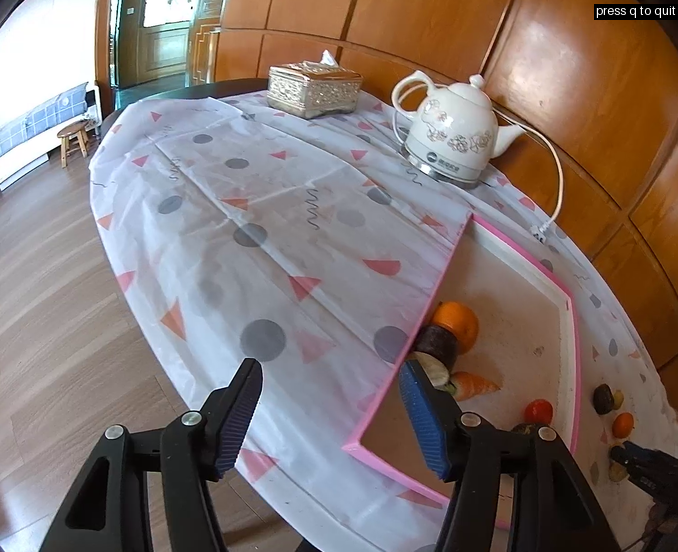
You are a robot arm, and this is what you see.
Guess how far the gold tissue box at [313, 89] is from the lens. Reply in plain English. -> The camera is 429 millimetres from the gold tissue box at [313, 89].
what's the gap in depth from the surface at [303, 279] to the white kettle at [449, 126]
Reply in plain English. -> It's 142 millimetres farther away.
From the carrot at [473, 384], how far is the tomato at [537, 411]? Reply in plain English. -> Roughly 75 millimetres.
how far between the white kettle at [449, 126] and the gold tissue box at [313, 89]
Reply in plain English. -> Around 252 millimetres.
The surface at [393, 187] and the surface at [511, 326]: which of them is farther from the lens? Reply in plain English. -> The surface at [393, 187], I'd say.
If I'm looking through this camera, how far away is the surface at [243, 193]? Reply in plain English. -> About 277 millimetres.
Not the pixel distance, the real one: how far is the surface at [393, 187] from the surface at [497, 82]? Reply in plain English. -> 360 millimetres or so.
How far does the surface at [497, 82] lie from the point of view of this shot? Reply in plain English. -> Its depth is about 384 millimetres.
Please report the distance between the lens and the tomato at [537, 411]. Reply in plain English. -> Close to 163 millimetres.
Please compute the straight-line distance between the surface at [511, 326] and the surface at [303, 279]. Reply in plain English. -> ~213 millimetres
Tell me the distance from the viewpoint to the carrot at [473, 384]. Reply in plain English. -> About 170 millimetres.
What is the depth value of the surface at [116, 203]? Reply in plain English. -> Maybe 237 millimetres.
